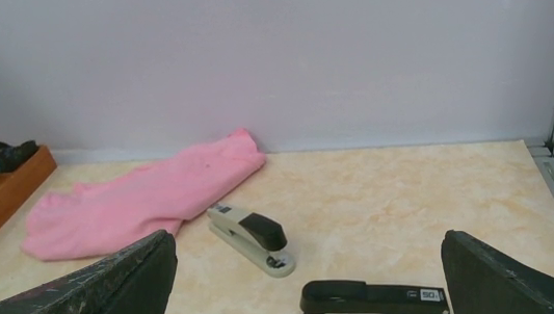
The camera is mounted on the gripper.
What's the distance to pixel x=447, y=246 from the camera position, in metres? 0.141
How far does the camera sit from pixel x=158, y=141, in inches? 33.4
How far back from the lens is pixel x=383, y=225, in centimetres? 58.1
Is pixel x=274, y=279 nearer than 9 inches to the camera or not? No.
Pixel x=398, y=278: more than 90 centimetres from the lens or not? No.
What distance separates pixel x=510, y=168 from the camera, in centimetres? 63.0
